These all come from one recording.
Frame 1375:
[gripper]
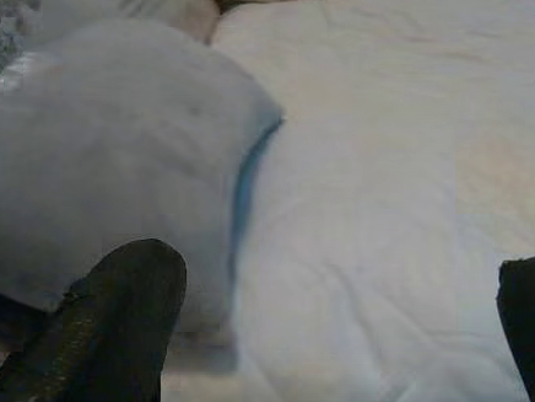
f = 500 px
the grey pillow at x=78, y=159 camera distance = 358 mm
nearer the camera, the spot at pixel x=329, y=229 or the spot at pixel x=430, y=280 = the spot at pixel x=430, y=280
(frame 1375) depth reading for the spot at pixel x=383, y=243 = 438 mm
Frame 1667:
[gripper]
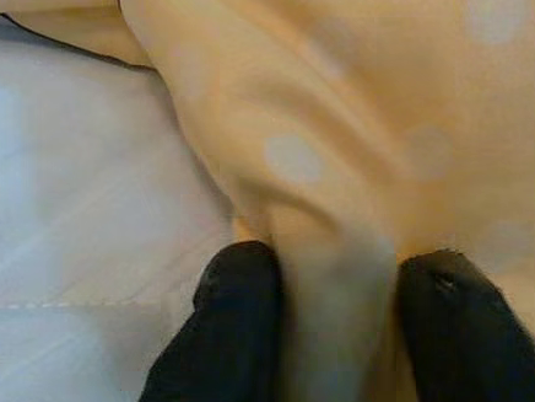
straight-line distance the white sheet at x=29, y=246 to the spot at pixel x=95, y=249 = 14 mm
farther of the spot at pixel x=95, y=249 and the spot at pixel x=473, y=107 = the spot at pixel x=95, y=249
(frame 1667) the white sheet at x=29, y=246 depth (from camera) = 115 mm
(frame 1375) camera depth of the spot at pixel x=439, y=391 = 357 mm
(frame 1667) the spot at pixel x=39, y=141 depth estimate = 131 mm
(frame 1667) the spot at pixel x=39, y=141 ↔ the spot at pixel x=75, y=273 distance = 39 mm
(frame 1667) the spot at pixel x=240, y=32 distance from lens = 90 mm
